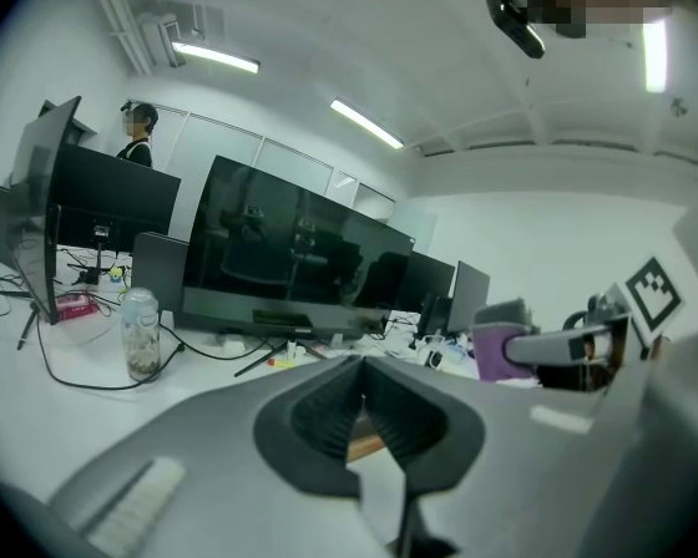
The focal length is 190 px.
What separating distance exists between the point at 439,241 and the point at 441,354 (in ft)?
8.876

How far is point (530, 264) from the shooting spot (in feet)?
5.739

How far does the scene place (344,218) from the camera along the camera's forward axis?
0.480 meters

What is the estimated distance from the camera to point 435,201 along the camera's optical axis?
3075 millimetres

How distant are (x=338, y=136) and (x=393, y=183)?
4.611 feet

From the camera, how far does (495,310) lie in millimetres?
166

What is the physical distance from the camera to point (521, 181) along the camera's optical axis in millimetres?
1877

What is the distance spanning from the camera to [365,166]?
308.1 centimetres

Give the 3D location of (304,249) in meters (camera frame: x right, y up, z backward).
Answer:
(-0.109, 0.071, -0.454)

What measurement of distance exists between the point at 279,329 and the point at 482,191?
3334 millimetres

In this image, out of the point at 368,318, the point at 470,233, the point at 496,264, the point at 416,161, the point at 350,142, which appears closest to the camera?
the point at 368,318

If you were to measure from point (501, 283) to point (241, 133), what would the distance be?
13.602 ft

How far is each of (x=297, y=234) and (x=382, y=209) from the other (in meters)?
3.440

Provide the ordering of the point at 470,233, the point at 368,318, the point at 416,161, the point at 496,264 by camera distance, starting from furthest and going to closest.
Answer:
1. the point at 416,161
2. the point at 470,233
3. the point at 496,264
4. the point at 368,318

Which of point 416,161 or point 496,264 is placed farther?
point 416,161

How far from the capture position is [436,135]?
2.139 m

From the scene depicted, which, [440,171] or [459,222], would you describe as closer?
[459,222]

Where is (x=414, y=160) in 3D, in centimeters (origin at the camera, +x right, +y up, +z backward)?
(142.0, 260.8, -350.8)

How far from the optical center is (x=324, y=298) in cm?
52.1

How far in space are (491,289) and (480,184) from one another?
5.651 feet

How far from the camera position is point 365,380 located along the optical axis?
0.110 m

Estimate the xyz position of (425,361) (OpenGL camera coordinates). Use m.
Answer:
(0.292, -0.326, -0.670)

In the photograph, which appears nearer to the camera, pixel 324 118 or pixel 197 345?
pixel 197 345
